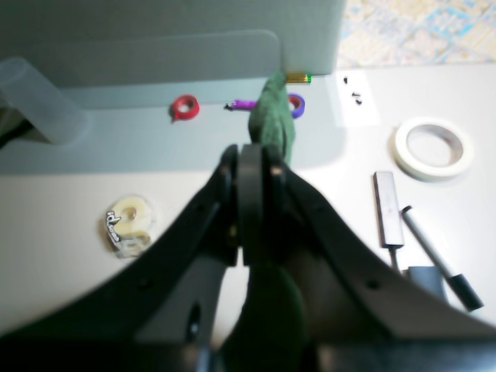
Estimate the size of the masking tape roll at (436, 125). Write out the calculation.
True span ≈ 12.4 cm
Edge pixels: (393, 149), (473, 149)
Apparent span = 473 - 393 = 80 px
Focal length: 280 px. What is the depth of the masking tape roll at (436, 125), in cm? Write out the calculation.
Distance from the camera = focal length * true span / apparent span = 280 * 12.4 / 80 = 43.4 cm
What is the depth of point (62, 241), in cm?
44.1
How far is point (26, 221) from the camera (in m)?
0.462
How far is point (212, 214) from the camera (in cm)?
8.2
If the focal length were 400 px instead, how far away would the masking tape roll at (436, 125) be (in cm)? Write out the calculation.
Distance from the camera = focal length * true span / apparent span = 400 * 12.4 / 80 = 62.0 cm
